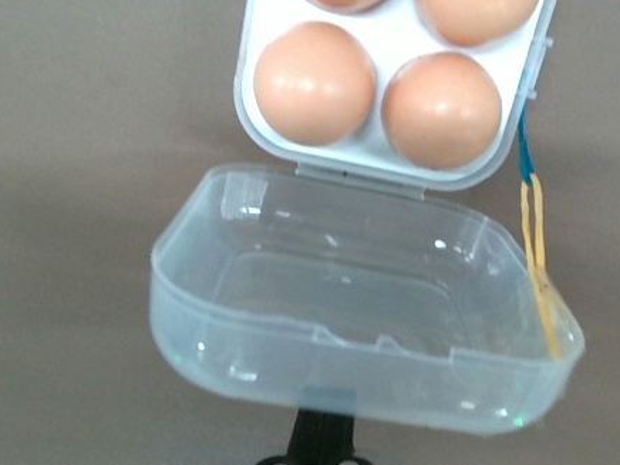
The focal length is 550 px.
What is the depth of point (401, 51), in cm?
19.0
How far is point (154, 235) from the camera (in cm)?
24.4
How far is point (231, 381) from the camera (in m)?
0.129
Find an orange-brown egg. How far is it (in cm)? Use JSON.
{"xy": [314, 81], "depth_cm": 17.5}
